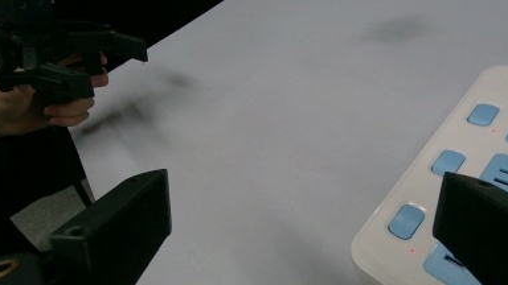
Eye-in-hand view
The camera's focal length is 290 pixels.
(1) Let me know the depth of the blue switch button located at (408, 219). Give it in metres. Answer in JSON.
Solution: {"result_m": 0.138}
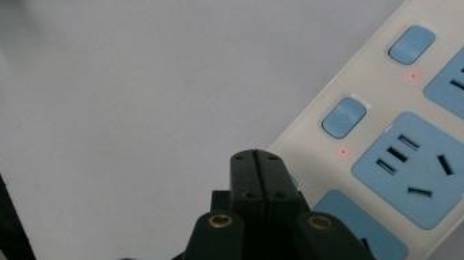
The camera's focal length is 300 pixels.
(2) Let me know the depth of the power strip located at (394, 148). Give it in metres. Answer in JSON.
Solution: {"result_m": 0.112}
